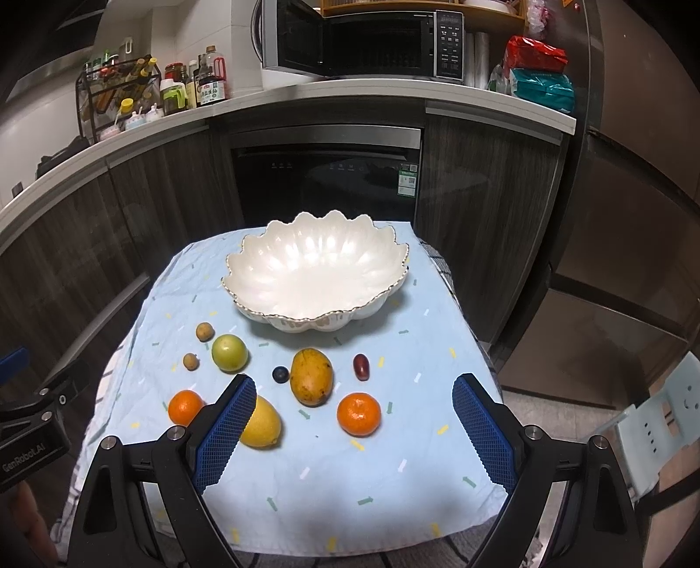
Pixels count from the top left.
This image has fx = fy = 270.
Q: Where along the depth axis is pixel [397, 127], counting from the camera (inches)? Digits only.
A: 19.7
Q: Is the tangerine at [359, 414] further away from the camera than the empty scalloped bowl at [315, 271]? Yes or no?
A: no
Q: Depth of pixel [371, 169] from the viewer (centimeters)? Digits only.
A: 59.7
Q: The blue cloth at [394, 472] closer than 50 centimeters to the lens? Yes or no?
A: yes
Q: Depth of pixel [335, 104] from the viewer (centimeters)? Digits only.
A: 50.7
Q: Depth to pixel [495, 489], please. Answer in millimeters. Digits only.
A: 193
